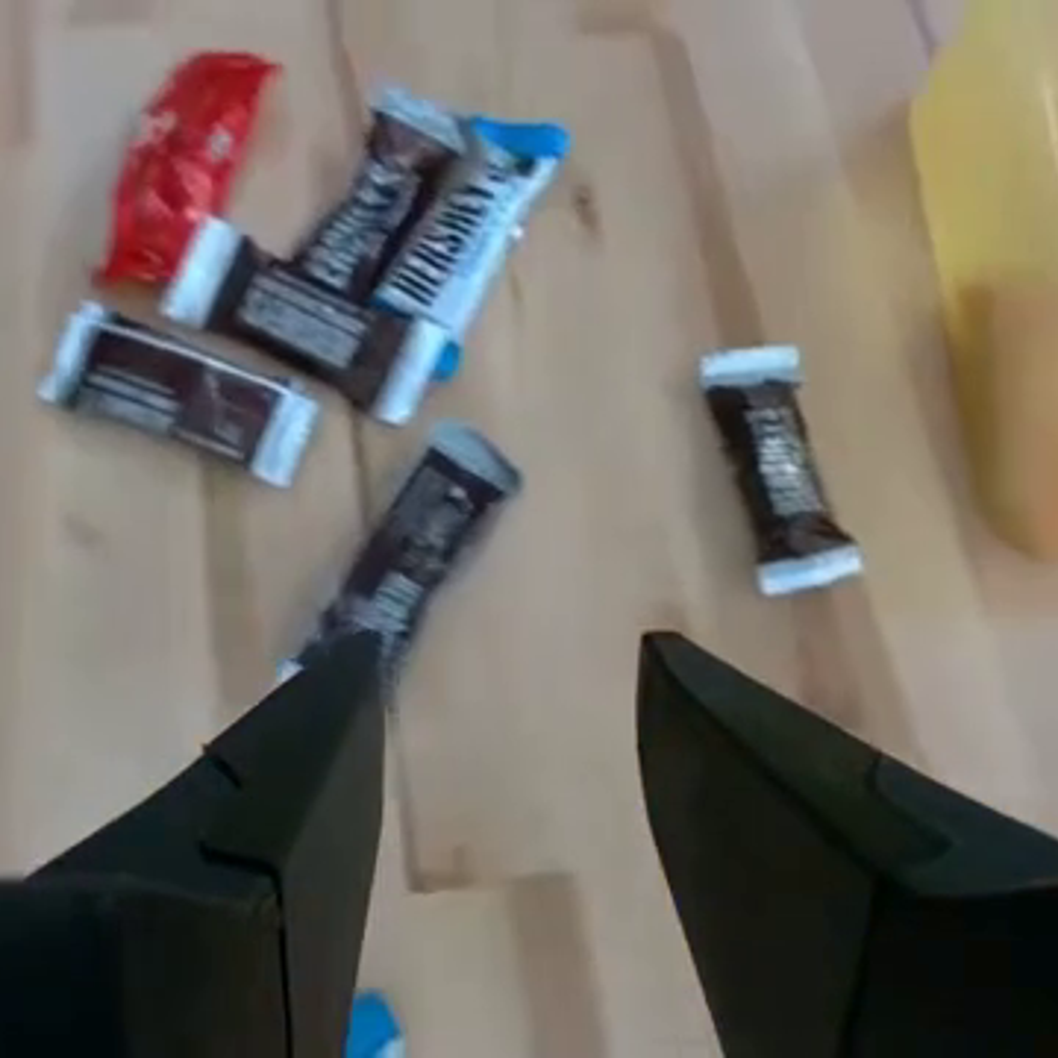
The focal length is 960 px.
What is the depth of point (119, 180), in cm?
29.3
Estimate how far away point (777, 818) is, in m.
0.074
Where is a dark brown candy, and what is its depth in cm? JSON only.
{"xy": [404, 559], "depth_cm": 25.7}
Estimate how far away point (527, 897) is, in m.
0.244
